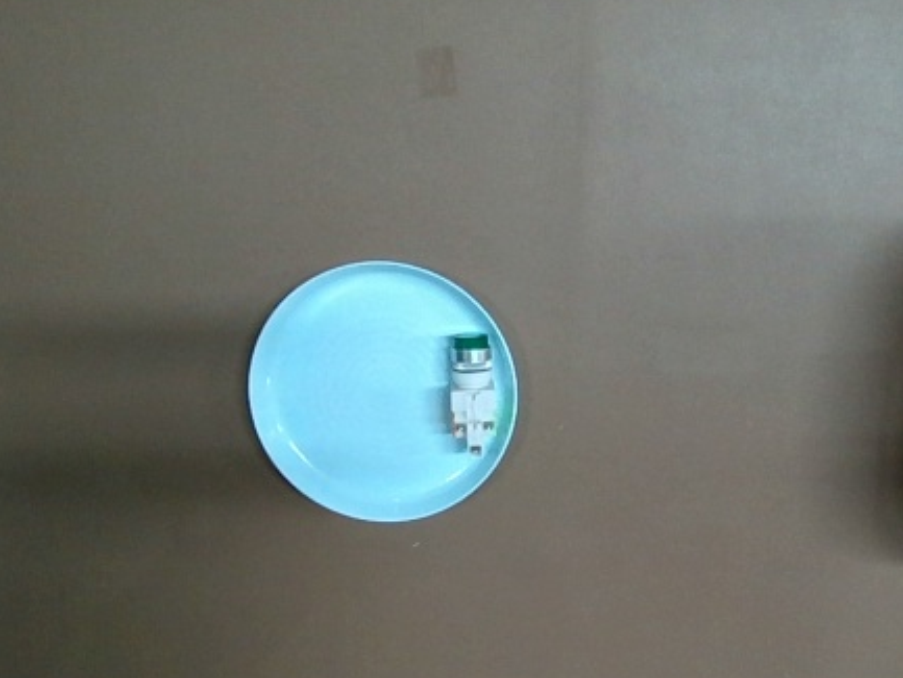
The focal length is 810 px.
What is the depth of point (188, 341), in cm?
56.4
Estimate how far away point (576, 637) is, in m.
0.629
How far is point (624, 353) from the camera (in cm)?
57.1
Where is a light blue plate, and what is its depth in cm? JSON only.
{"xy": [351, 359], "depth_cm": 56.6}
